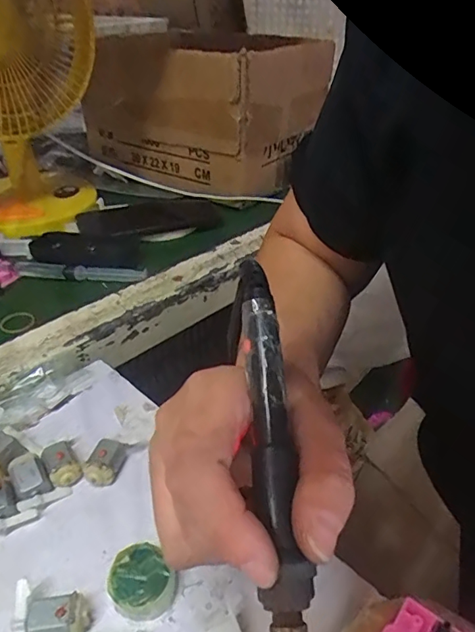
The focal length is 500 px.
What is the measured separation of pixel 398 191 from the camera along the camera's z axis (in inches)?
14.61

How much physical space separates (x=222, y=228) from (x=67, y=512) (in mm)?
414

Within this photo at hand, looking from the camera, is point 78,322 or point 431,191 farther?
point 78,322

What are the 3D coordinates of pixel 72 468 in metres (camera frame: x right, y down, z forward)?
(-0.103, 0.095, 0.312)

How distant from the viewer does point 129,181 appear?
72.9cm

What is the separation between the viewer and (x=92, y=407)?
14.77 inches

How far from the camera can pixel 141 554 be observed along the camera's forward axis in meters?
0.263

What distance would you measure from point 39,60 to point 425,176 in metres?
0.449

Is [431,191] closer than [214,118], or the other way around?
[431,191]

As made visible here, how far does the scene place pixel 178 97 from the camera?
659 millimetres

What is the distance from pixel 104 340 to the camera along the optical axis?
1.419ft

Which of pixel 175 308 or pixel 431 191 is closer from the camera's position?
pixel 431 191

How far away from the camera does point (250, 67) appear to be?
57.6cm

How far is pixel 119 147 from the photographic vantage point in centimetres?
73.2

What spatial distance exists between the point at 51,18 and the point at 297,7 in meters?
0.756

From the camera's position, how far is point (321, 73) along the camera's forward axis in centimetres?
71.6

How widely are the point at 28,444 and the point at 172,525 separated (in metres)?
0.188

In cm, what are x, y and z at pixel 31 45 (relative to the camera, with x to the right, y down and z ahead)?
(-22.9, -30.2, 55.9)

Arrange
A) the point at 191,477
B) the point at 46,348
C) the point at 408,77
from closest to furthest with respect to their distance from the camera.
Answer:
the point at 191,477 → the point at 408,77 → the point at 46,348

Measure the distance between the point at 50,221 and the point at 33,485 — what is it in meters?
0.389

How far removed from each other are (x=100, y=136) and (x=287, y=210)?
0.457m

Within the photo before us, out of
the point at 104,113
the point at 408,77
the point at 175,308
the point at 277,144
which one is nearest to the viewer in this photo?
the point at 408,77

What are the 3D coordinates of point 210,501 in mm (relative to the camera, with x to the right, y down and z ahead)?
(-9, 60, 163)
